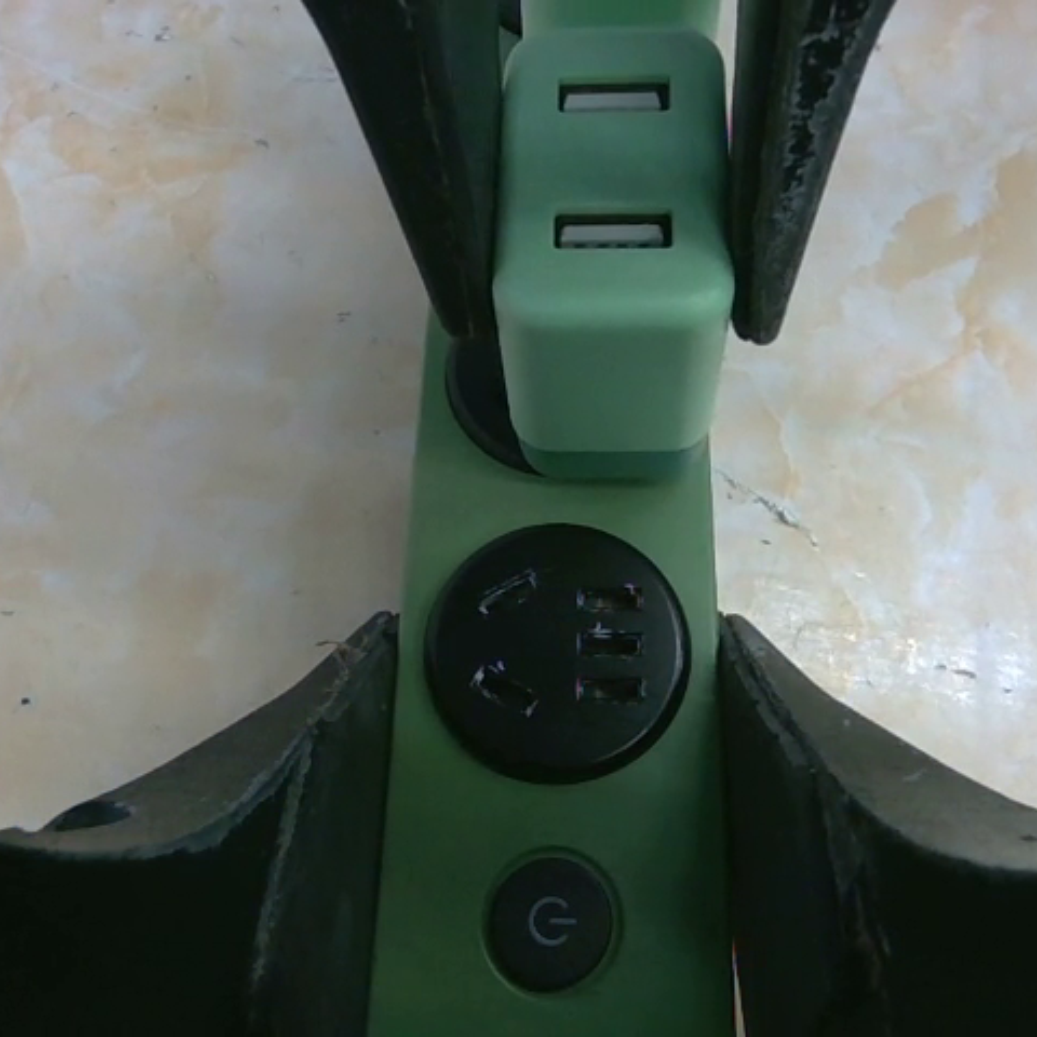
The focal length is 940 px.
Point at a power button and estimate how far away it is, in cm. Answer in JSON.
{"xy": [551, 906], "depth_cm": 11.5}
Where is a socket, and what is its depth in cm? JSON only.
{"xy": [558, 625], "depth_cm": 12.7}
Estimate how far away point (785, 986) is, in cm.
9.2
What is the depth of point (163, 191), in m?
0.20
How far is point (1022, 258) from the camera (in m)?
0.19
